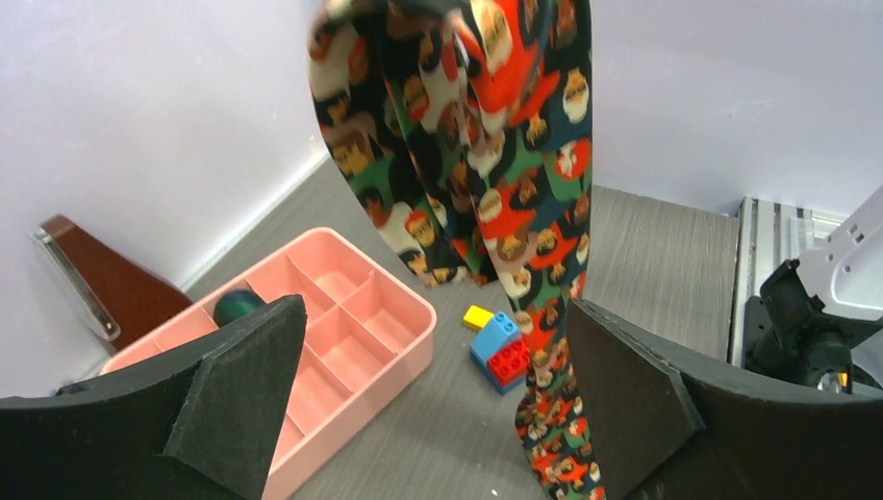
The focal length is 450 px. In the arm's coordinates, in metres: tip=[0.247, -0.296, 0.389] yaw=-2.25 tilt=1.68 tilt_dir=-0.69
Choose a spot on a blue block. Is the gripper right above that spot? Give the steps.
Blue block: pixel (498, 333)
Where the gripper would land: below the image
Offset right in the image ~ 0.038 m
Offset up in the image ~ 0.211 m
Image right, in the arm's axes = (cos(yaw), sin(yaw)) = (cos(-2.25), sin(-2.25)) = (-0.628, -0.778)
Image up, in the arm's axes = (-sin(yaw), cos(yaw)) = (0.778, -0.628)
Move = offset right * image right + offset up * image up = 0.038 * (-0.628, -0.778) + 0.211 * (0.778, -0.628) = (0.140, -0.162) m
Target = tip + move = (0.247, -0.296) + (0.140, -0.162) = (0.387, -0.458) m
Distance to move = sqrt(0.140**2 + (-0.162)**2) = 0.214 m
Lined up (within 0.02 m)? 0.214 >= 0.02, so no
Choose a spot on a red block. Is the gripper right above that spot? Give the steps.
Red block: pixel (507, 364)
Where the gripper would land: below the image
Offset right in the image ~ 0.046 m
Offset up in the image ~ 0.181 m
Image right, in the arm's axes = (cos(yaw), sin(yaw)) = (cos(-2.25), sin(-2.25)) = (-0.628, -0.778)
Image up, in the arm's axes = (-sin(yaw), cos(yaw)) = (0.778, -0.628)
Move = offset right * image right + offset up * image up = 0.046 * (-0.628, -0.778) + 0.181 * (0.778, -0.628) = (0.112, -0.149) m
Target = tip + move = (0.247, -0.296) + (0.112, -0.149) = (0.359, -0.445) m
Distance to move = sqrt(0.112**2 + (-0.149)**2) = 0.186 m
Lined up (within 0.02 m)? 0.186 >= 0.02, so no
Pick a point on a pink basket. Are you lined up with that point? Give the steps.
Pink basket: pixel (366, 356)
Where the gripper would land: below the image
Offset right in the image ~ -0.125 m
Offset up in the image ~ 0.218 m
Image right, in the arm's axes = (cos(yaw), sin(yaw)) = (cos(-2.25), sin(-2.25)) = (-0.628, -0.778)
Image up, in the arm's axes = (-sin(yaw), cos(yaw)) = (0.778, -0.628)
Move = offset right * image right + offset up * image up = -0.125 * (-0.628, -0.778) + 0.218 * (0.778, -0.628) = (0.248, -0.040) m
Target = tip + move = (0.247, -0.296) + (0.248, -0.040) = (0.495, -0.336) m
Distance to move = sqrt(0.248**2 + (-0.040)**2) = 0.251 m
Lined up (within 0.02 m)? 0.251 >= 0.02, so no
